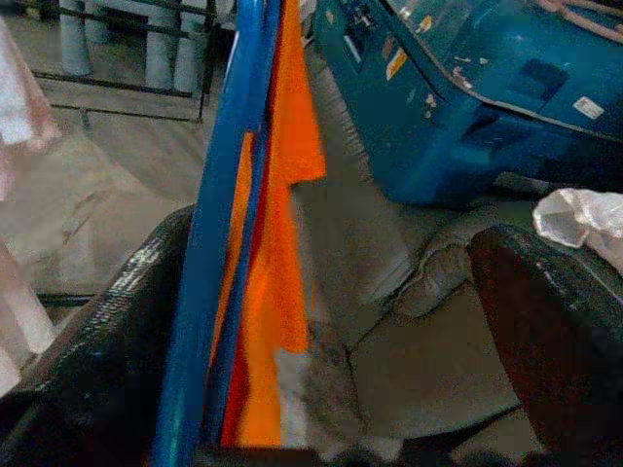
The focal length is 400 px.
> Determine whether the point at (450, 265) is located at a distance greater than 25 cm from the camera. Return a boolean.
true
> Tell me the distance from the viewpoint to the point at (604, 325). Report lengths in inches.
2.4 in
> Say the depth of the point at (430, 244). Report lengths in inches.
21.6 in
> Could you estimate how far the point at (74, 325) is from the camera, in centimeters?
5.9 cm
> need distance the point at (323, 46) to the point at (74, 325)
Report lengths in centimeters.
89.3 cm
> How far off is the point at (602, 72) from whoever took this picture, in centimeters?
42.2 cm
